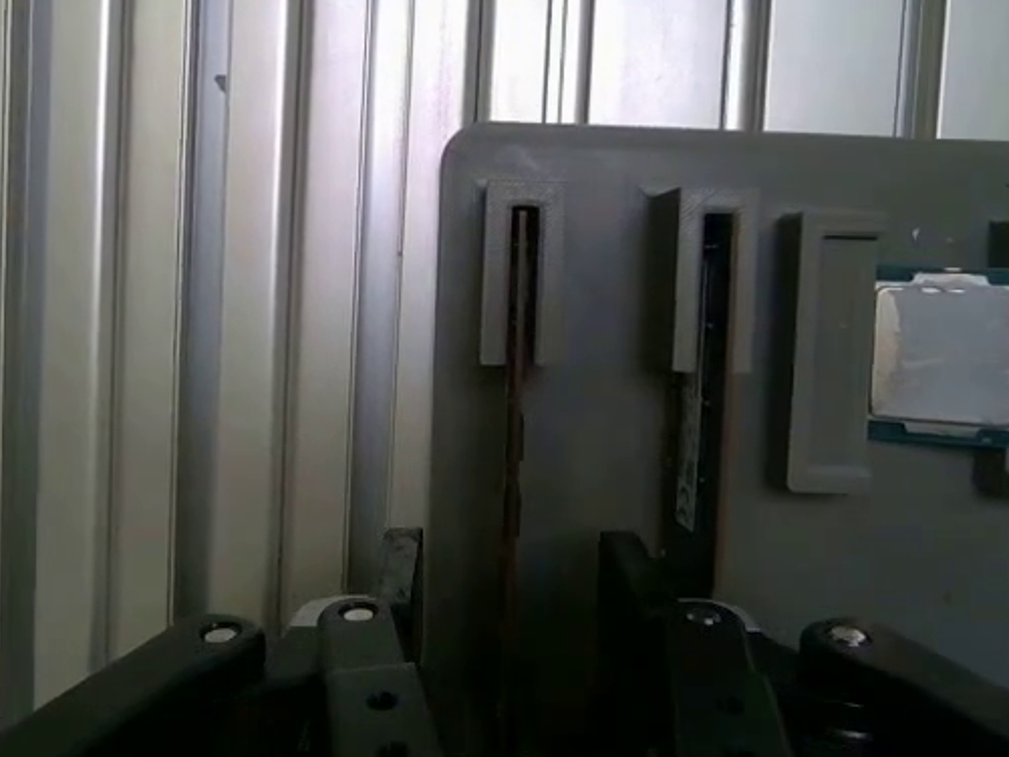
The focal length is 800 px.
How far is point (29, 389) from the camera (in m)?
0.18
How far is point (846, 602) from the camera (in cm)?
17.4
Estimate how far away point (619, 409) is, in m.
0.17
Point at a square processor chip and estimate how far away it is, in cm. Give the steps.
Location: (963, 335)
Endpoints: (955, 444), (966, 271)
Size in pixels = √((966 − 955)² + (444 − 271)²) = 173 px
Actual size ≈ 3.6 cm
Depth = focal length × actual size ÷ size in pixels = 800 × 3.6 ÷ 173 = 16.6 cm
